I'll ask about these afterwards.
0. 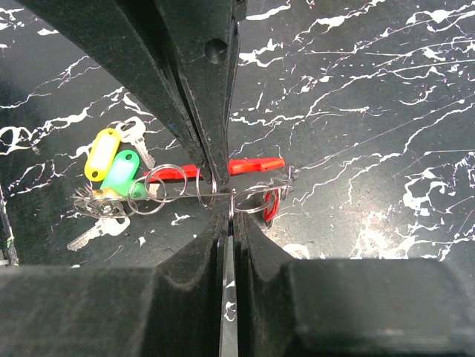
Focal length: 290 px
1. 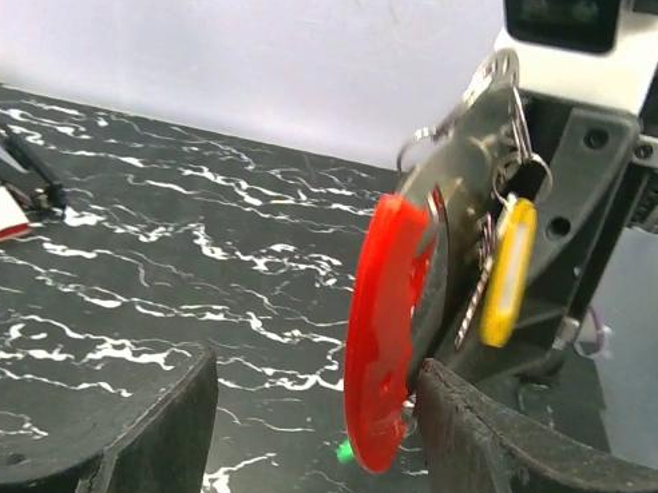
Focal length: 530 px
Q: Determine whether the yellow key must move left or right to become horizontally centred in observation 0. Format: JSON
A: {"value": "right"}
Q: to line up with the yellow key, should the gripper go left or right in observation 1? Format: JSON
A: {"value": "right"}
